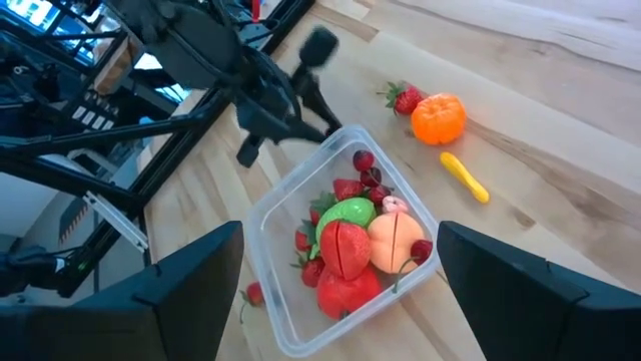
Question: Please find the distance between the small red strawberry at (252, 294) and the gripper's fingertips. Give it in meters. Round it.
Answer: roughly 0.32 meters

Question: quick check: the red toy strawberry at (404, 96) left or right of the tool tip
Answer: Right for the red toy strawberry at (404, 96).

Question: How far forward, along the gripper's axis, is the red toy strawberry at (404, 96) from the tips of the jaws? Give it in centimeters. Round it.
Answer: 27 centimeters or so.

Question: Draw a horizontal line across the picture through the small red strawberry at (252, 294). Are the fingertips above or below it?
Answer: The fingertips appear above the small red strawberry at (252, 294) in the picture.

